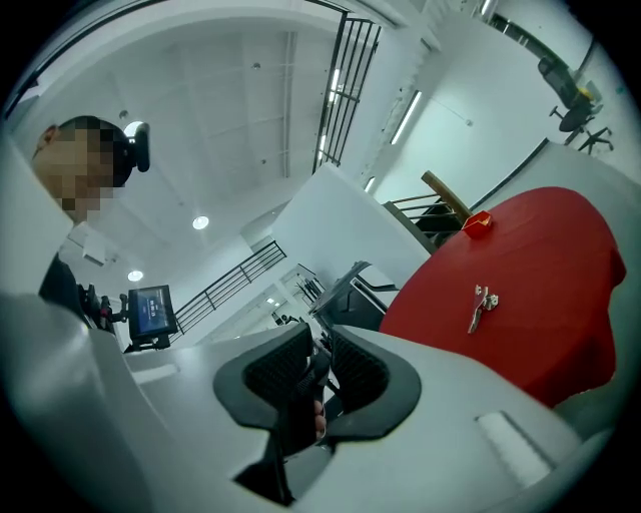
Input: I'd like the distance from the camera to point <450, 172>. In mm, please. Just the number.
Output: 2516
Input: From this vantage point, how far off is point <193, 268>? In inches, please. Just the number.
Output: 184.7
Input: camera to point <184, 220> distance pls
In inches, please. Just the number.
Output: 165.1
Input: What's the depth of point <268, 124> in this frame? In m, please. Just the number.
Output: 4.038
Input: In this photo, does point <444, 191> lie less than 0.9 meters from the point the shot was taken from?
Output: No.
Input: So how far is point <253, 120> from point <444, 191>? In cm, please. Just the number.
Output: 535.5
